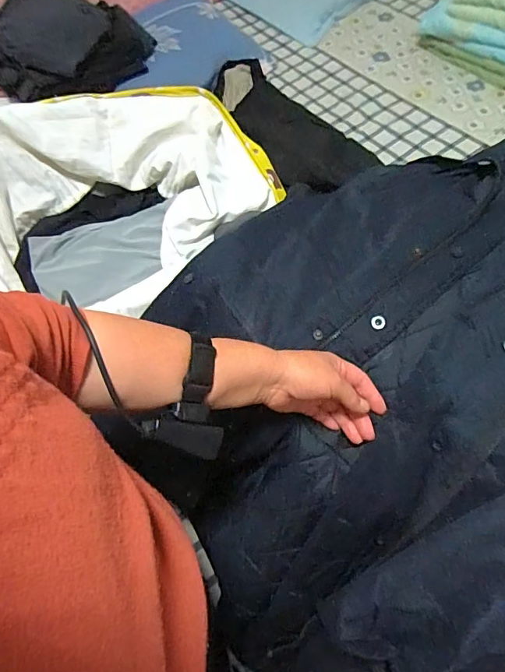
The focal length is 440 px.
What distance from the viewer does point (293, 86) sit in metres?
1.362

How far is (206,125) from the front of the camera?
0.783 meters

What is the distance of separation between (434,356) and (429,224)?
0.184 meters

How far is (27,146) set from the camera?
0.716 m

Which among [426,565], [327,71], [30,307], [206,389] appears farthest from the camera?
[327,71]

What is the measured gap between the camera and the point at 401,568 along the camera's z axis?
0.459m

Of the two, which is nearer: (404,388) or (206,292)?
(404,388)

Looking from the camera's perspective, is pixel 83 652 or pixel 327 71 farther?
pixel 327 71

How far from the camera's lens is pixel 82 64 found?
3.933 ft

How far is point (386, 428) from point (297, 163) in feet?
2.936

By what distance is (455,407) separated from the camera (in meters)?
0.465

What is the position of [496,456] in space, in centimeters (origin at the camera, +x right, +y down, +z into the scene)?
(24.2, 11.9, 45.1)

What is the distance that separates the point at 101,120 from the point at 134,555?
71.6 cm

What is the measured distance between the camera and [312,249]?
58.1cm

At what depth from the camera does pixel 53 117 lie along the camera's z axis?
27.90 inches

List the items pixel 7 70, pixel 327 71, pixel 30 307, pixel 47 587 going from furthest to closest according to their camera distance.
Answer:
pixel 327 71 → pixel 7 70 → pixel 30 307 → pixel 47 587

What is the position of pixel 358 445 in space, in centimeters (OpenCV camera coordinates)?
(11.8, 12.3, 50.4)

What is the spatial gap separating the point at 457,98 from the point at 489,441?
125.1cm

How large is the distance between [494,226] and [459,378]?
0.631ft

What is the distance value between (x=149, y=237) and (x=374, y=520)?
1.784ft

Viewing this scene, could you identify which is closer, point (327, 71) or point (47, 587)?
point (47, 587)

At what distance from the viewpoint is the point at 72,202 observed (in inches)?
30.13

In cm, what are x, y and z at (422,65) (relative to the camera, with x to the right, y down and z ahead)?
(53.3, -85.3, 138.3)
